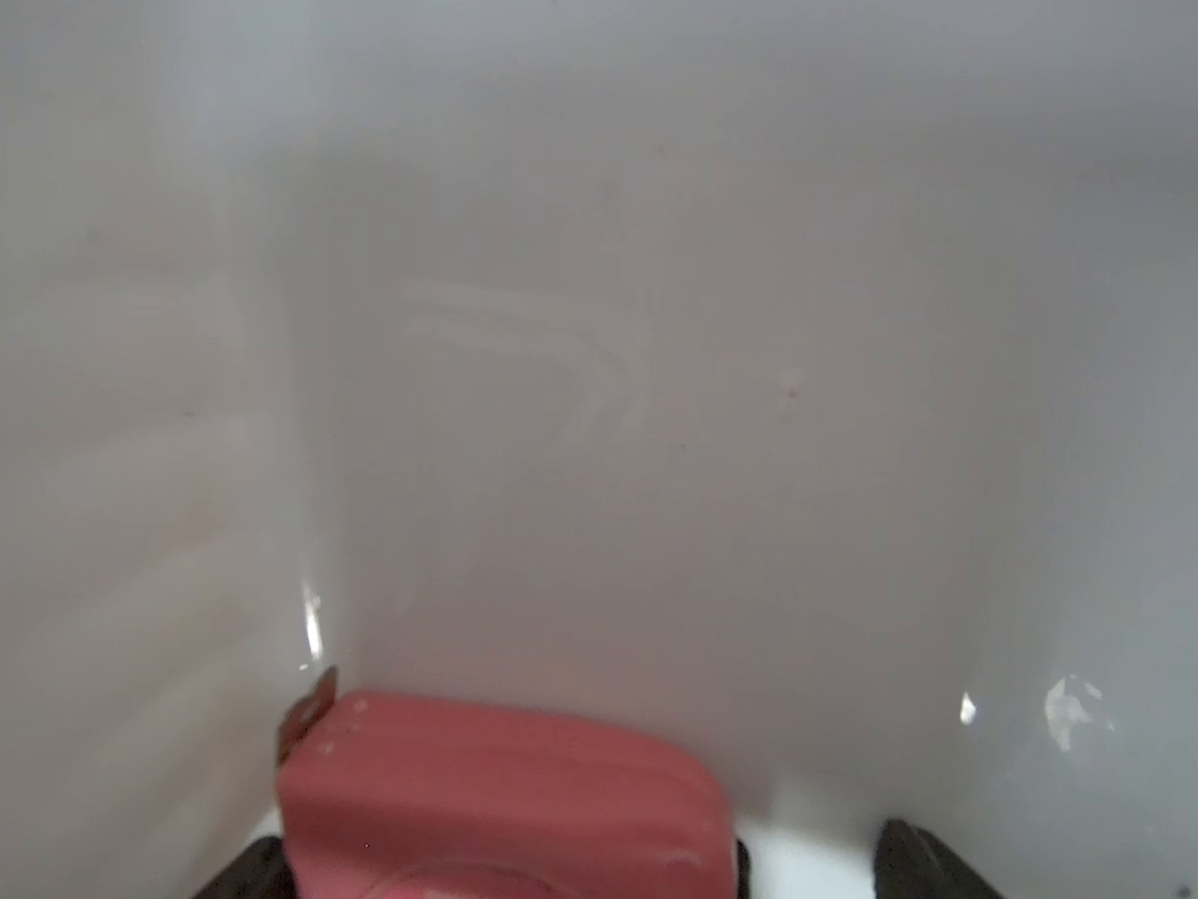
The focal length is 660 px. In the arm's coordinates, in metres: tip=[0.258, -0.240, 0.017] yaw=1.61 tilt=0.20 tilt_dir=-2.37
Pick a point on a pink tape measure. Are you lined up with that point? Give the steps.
Pink tape measure: pixel (510, 826)
Going straight down, the gripper lands at: (595, 868)
Gap right in the image: about -0.008 m
Gap up in the image: about 0.018 m
Image right, in the arm's axes = (cos(yaw), sin(yaw)) = (cos(1.61), sin(1.61)) = (-0.039, 0.999)
Image up, in the arm's axes = (-sin(yaw), cos(yaw)) = (-0.999, -0.039)
Move = gap right * image right + gap up * image up = -0.008 * (-0.039, 0.999) + 0.018 * (-0.999, -0.039) = (-0.018, -0.009) m
Target = tip + move = (0.258, -0.240) + (-0.018, -0.009) = (0.240, -0.249) m
Length of the move = sqrt((-0.018)^2 + (-0.009)^2) = 0.02012 m
Lined up (within 0.02 m)? 0.02012 >= 0.02, so no
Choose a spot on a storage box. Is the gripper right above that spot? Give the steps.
Storage box: pixel (581, 181)
Going straight down, the gripper lands at: (595, 868)
Gap right in the image: about -0.002 m
Gap up in the image: about 0.085 m
Image right, in the arm's axes = (cos(yaw), sin(yaw)) = (cos(1.61), sin(1.61)) = (-0.039, 0.999)
Image up, in the arm's axes = (-sin(yaw), cos(yaw)) = (-0.999, -0.039)
Move = gap right * image right + gap up * image up = -0.002 * (-0.039, 0.999) + 0.085 * (-0.999, -0.039) = (-0.085, -0.005) m
Target = tip + move = (0.258, -0.240) + (-0.085, -0.005) = (0.173, -0.245) m
Length of the move = sqrt((-0.085)^2 + (-0.005)^2) = 0.085 m
Lined up (within 0.02 m)? 0.085 >= 0.02, so no
